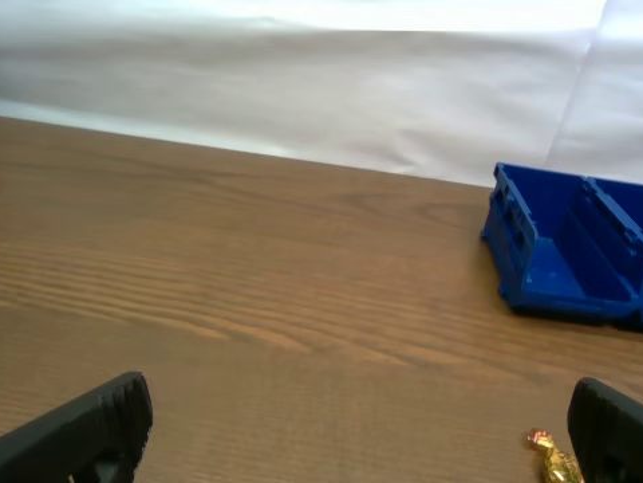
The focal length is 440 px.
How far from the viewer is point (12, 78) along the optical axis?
24.14 inches

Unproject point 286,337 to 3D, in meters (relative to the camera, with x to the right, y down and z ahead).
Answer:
(-0.026, 0.072, 0.328)

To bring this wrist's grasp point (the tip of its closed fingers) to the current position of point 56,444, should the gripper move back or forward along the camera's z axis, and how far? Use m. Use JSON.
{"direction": "back", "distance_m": 0.019}

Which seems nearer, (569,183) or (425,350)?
(425,350)

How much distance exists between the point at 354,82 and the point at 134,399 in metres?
0.50

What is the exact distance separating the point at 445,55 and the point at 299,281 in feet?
1.05

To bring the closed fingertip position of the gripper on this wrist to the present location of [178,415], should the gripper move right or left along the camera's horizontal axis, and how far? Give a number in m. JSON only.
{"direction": "left", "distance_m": 0.093}

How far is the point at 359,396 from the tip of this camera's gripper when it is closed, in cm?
20.5

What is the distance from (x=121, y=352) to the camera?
0.30 meters

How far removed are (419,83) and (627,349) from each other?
35.7cm

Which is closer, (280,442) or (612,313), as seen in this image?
(280,442)

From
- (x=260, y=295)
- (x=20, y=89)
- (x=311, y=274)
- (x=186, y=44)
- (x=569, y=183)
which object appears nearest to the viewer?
(x=260, y=295)

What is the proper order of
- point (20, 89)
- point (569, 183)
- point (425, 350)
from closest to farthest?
1. point (425, 350)
2. point (569, 183)
3. point (20, 89)

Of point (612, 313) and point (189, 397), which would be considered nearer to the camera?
point (189, 397)

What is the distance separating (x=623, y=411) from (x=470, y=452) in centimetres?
21.6

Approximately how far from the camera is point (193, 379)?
291 mm

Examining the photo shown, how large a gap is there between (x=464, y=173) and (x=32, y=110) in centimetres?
60.4

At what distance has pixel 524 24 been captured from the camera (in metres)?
0.47

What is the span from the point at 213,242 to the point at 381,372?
0.21 m

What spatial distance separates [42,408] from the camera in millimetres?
266

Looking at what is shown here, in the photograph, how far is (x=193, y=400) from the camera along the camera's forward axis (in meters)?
0.28

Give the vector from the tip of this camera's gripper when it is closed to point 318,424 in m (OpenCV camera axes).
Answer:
(-0.009, 0.077, 0.173)

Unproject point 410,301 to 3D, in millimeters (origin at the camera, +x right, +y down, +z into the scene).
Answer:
(78, 52, 374)

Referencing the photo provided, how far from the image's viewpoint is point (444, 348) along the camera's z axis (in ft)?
1.09

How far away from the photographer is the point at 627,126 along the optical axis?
49.9cm

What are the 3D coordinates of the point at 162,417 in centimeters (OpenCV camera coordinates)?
(-9.5, 10.6, 26.6)

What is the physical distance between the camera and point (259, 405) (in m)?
0.28
